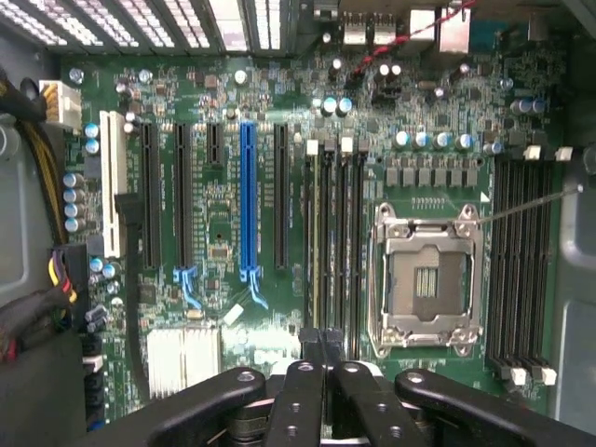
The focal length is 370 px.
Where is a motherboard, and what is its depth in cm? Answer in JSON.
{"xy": [313, 190], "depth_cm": 23.5}
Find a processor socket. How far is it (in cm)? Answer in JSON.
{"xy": [425, 261], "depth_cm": 24.0}
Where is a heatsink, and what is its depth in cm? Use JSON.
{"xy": [184, 354], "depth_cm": 23.3}
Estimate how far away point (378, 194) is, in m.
0.24
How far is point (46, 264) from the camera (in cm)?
22.0
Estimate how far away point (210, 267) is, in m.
0.24
